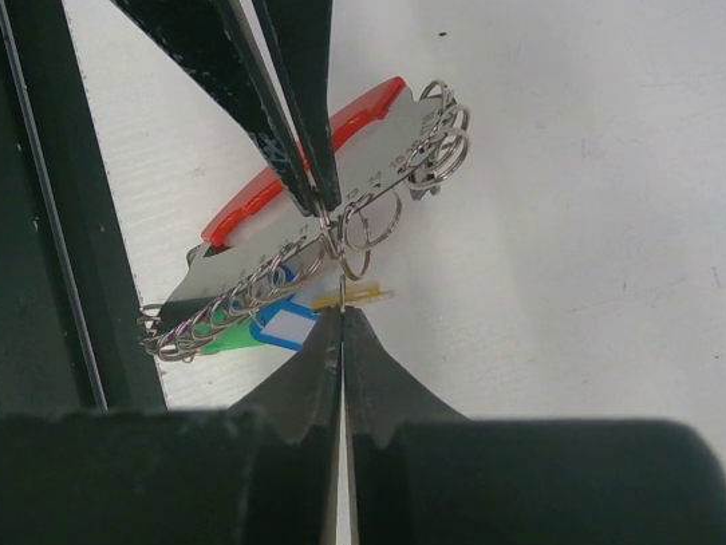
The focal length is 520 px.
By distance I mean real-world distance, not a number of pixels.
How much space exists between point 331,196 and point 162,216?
0.131 m

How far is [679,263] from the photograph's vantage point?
251 millimetres

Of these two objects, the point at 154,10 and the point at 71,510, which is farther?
the point at 154,10

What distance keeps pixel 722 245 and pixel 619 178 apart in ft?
0.190

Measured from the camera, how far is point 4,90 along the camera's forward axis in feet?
0.820

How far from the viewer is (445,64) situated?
0.254 meters

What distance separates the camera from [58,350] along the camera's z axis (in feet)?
0.800

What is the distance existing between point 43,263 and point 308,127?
186mm

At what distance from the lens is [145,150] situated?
0.249 m

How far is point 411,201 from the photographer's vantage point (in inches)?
9.87

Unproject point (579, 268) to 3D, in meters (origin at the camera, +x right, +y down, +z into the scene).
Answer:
(0.103, -0.002, 0.250)

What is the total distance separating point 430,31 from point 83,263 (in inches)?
8.04

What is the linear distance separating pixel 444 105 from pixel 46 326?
0.688ft

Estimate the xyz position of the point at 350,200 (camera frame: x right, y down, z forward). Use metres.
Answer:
(-0.004, -0.022, 0.160)

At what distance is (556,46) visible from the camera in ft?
0.839

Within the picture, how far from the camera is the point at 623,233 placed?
0.252 meters

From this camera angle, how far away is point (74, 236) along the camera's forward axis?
24.9cm

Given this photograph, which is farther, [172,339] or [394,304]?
[394,304]

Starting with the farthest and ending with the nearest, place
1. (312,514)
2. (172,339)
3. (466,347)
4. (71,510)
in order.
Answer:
(466,347)
(172,339)
(312,514)
(71,510)

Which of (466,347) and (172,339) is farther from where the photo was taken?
(466,347)

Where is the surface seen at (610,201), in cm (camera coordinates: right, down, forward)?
(11.8, -3.4, 25.2)

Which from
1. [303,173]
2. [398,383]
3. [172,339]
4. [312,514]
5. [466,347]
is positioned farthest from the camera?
[466,347]

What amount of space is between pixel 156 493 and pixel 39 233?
262mm
